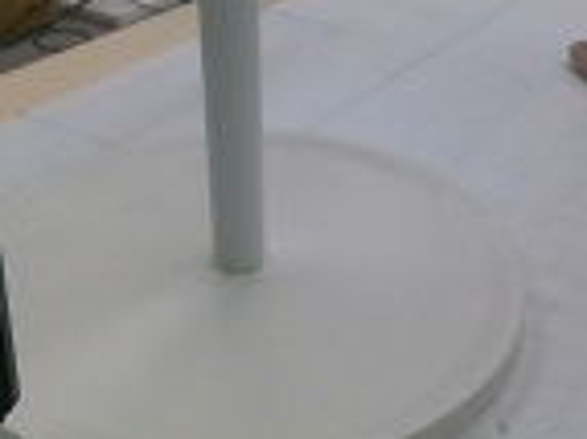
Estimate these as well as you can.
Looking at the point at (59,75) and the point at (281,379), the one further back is the point at (59,75).
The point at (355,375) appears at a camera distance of 27.9 cm.
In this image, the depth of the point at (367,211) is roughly 36.2 cm.
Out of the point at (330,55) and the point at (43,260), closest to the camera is the point at (43,260).
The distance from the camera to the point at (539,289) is 33.4 cm.
